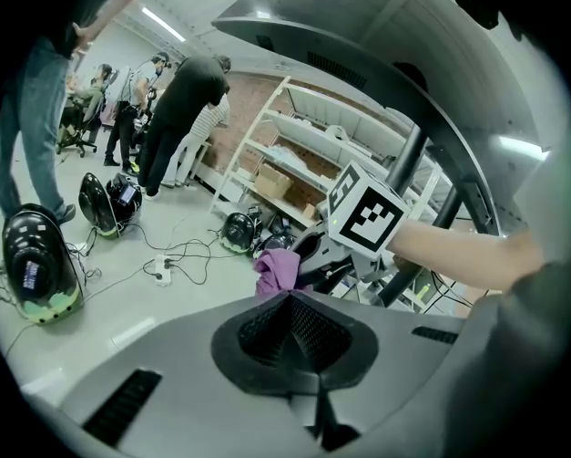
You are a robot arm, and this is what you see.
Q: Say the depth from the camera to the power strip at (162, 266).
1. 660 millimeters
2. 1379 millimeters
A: 1
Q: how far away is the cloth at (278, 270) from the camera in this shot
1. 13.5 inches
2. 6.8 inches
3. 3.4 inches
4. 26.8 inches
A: 2
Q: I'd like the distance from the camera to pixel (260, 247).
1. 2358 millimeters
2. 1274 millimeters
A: 2
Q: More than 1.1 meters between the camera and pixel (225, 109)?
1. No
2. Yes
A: 2
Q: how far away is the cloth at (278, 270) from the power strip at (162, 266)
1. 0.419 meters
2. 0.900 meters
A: 2
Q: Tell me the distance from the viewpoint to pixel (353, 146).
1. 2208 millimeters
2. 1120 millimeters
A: 2
